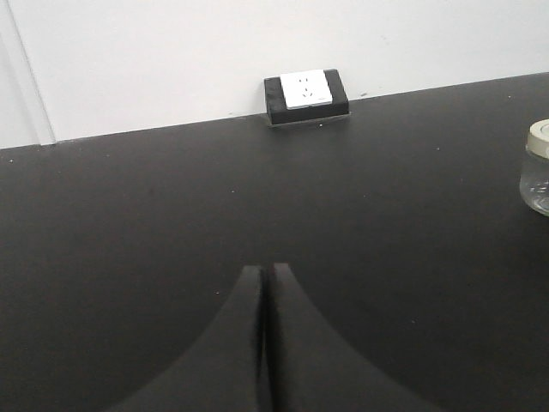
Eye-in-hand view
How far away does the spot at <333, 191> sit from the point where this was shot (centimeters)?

52.0 cm.

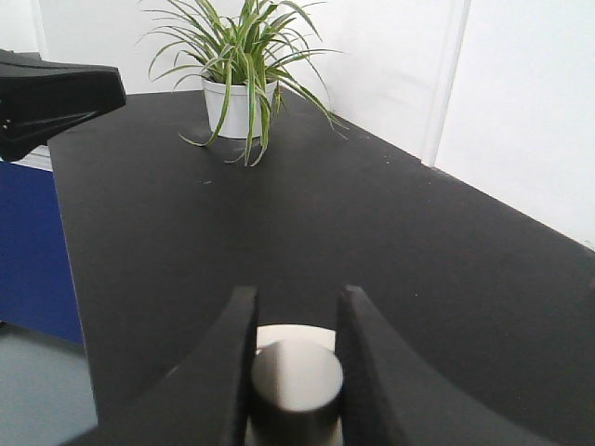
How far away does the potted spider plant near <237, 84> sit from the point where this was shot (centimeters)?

101.1 cm.

